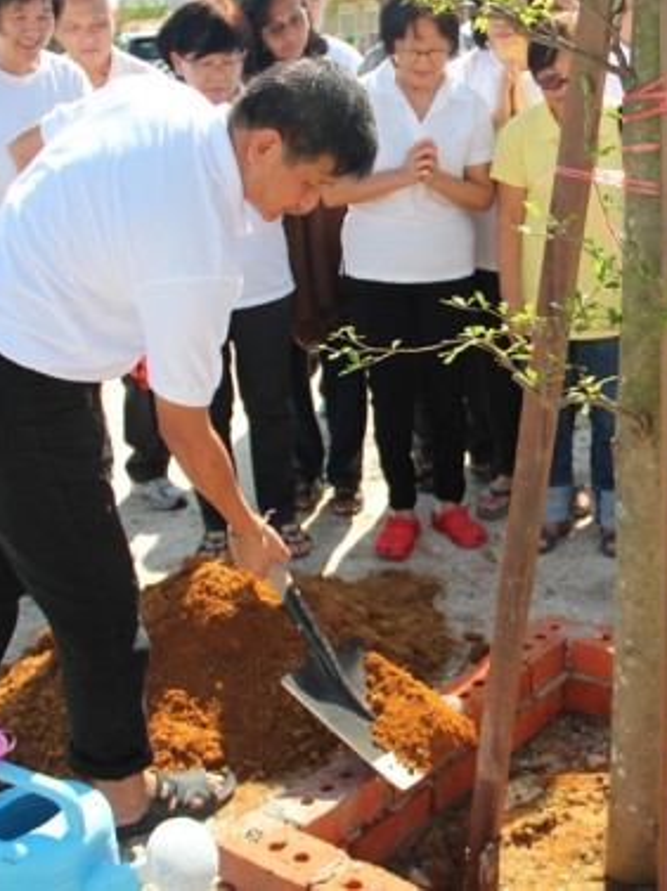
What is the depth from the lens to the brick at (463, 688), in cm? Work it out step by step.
Edge pixels: (474, 663), (474, 726)
Actual size parallel to the image plane ≈ 15.8 cm
Size in pixels = 726 − 663 = 63 px
Focal length ≈ 1350 px
Depth = focal length × actual size / size in pixels = 1350 × 15.8 / 63 = 338.6 cm
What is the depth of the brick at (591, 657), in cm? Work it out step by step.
Edge pixels: (608, 635), (608, 685)
Actual size parallel to the image plane ≈ 13.0 cm
Size in pixels = 685 − 635 = 50 px
Depth = focal length × actual size / size in pixels = 1350 × 13.0 / 50 = 351.0 cm
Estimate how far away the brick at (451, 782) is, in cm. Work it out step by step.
Edge pixels: (474, 744), (435, 812)
Actual size parallel to the image plane ≈ 18.8 cm
Size in pixels = √((474 − 435)² + (812 − 744)²) = 78 px
Depth = focal length × actual size / size in pixels = 1350 × 18.8 / 78 = 325.4 cm
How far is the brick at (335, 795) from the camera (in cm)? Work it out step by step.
Edge pixels: (265, 807), (407, 794)
Actual size parallel to the image plane ≈ 31.5 cm
Size in pixels = √((407 − 265)² + (807 − 794)²) = 143 px
Depth = focal length × actual size / size in pixels = 1350 × 31.5 / 143 = 297.4 cm
